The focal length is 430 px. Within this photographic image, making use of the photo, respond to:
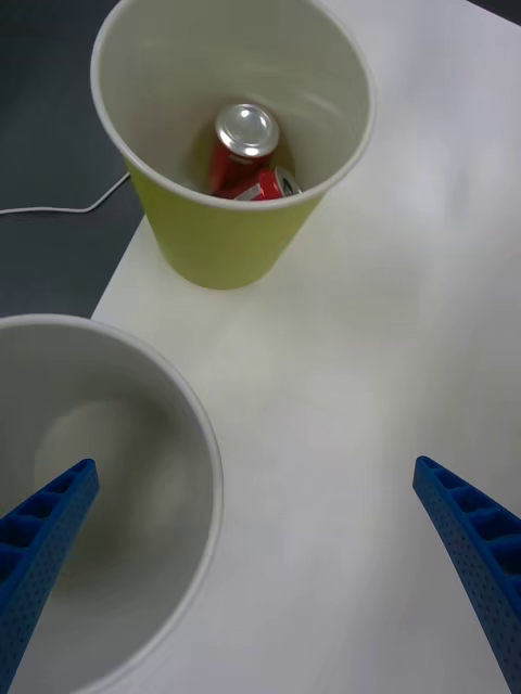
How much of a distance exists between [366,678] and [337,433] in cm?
25.7

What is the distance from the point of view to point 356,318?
54.1 cm

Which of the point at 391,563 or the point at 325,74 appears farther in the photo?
the point at 391,563

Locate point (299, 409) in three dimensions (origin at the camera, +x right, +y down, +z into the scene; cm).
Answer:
(4.7, 7.1, 50.3)

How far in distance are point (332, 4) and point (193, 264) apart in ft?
1.754

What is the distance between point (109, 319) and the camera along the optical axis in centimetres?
49.5

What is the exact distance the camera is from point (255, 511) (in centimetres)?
46.9

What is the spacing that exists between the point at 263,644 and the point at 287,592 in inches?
2.17

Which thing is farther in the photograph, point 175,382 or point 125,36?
point 125,36

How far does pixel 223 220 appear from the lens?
0.307 m

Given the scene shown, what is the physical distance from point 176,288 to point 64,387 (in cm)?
17.5

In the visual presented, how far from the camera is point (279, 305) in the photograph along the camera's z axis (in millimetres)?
530

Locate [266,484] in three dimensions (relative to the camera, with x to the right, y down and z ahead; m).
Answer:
(0.009, 0.151, 0.478)

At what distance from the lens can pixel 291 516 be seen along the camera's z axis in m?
0.474

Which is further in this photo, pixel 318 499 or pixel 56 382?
pixel 318 499

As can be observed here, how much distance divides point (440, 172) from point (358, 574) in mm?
547

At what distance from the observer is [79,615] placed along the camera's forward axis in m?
0.302

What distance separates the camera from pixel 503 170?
630mm

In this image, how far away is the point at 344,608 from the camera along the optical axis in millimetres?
460

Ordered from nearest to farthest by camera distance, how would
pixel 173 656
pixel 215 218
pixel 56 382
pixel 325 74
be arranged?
1. pixel 215 218
2. pixel 325 74
3. pixel 56 382
4. pixel 173 656

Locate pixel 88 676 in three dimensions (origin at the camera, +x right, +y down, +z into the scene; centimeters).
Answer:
(-9.1, 17.6, 22.7)

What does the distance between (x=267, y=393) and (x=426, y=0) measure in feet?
2.293

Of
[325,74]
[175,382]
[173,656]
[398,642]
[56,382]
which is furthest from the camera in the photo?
[398,642]
